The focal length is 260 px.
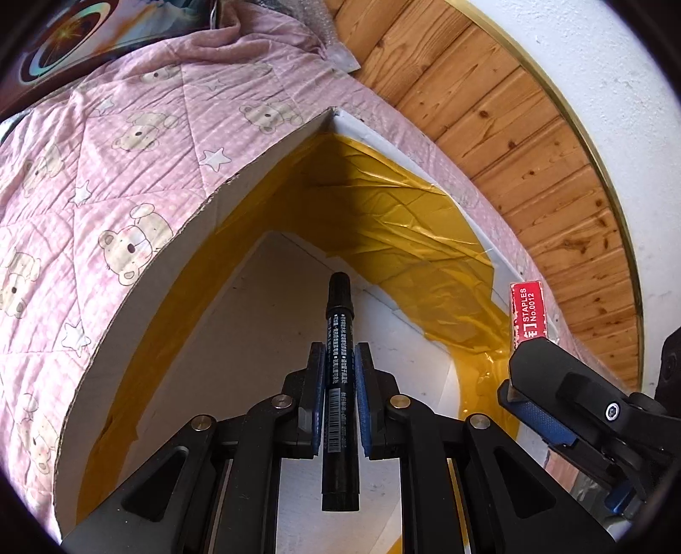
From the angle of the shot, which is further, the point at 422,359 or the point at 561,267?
the point at 561,267

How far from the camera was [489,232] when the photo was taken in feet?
1.18

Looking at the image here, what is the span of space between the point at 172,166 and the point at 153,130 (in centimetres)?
5.6

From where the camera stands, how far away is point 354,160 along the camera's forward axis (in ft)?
0.38

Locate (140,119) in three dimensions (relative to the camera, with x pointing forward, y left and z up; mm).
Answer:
(166, 195, 161)

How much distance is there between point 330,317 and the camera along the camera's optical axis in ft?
0.42

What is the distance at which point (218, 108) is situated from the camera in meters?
0.21

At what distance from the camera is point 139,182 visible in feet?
0.52

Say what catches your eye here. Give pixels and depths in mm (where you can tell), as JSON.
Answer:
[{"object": "open white cardboard box", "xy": [170, 264]}, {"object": "black marker pen", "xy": [339, 341], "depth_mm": 118}]

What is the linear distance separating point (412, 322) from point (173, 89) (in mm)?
354

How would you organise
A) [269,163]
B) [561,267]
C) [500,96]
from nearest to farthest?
[269,163] → [500,96] → [561,267]

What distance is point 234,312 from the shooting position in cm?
17.0

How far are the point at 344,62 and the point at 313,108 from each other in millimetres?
166

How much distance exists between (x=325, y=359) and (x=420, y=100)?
16.52 inches

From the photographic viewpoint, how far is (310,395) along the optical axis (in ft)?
0.27

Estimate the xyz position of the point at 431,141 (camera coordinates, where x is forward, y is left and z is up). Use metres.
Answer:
(0.383, -0.162, 0.242)

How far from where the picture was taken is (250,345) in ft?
0.55

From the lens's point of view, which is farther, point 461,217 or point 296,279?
point 296,279
